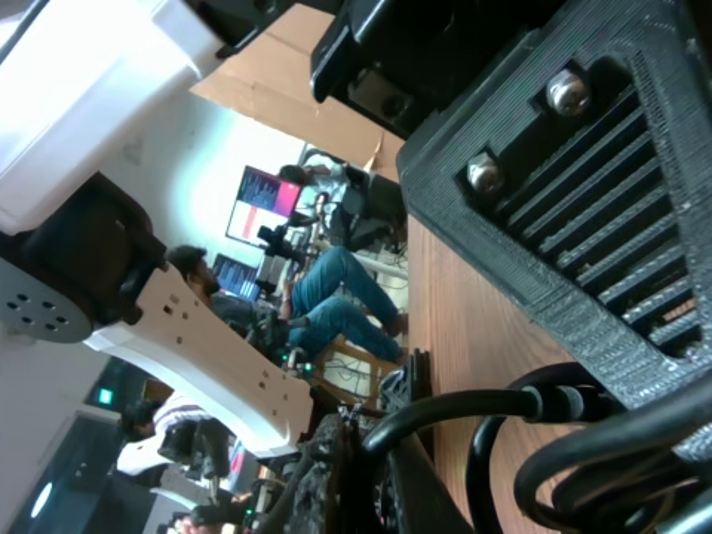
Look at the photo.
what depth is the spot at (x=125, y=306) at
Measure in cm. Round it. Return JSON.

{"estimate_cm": 31}

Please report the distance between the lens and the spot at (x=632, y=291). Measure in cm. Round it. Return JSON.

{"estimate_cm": 7}

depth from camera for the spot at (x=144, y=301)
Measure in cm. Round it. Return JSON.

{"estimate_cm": 33}

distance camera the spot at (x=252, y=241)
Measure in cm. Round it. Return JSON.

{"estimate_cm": 293}

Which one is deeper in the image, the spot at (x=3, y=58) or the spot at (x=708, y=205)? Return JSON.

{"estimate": "spot at (x=3, y=58)"}

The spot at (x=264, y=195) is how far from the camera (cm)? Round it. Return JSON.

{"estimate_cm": 307}

